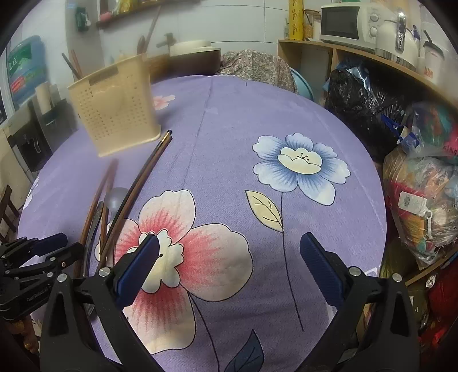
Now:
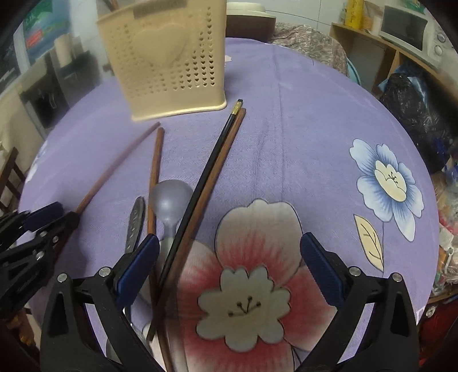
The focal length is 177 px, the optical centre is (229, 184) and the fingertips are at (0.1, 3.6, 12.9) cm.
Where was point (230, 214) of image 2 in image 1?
[148, 202]
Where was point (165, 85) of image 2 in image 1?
[115, 128]
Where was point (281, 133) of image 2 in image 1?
[194, 147]
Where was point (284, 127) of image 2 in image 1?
[197, 143]
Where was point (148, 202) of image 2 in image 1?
[104, 203]
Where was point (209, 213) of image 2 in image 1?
[136, 203]
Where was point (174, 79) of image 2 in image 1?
[120, 124]
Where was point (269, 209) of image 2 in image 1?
[173, 195]
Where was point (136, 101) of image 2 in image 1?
[99, 142]
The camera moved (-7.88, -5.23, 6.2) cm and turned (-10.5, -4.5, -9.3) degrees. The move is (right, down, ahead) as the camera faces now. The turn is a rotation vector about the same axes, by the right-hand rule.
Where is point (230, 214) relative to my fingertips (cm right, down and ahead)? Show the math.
Match in image 1: (148, 202)
Lens distortion: too large to triangulate
Estimated depth ≈ 13.5 cm
Right of the camera = (x - centre x) · depth / focal length = (230 - 229) · 13.5 / 177 = 0.1 cm
Down from the camera = (y - centre y) · depth / focal length = (214 - 184) · 13.5 / 177 = 2.3 cm
Offset = (right, down, depth) - fingertips = (0.1, 2.3, 13.5) - (0.1, 3.6, 12.9) = (0.0, -1.3, 0.6) cm
Between the fingers? maybe
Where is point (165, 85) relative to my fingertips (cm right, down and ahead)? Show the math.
Match in image 1: (115, 128)
Lens distortion: too large to triangulate
Estimated depth ≈ 17.4 cm
Right of the camera ≈ -7.6 cm
Down from the camera ≈ -11.7 cm
Offset = (right, down, depth) - fingertips = (-7.6, -11.7, 17.4) - (0.1, 3.6, 12.9) = (-7.7, -15.3, 4.5) cm
Between the fingers? no
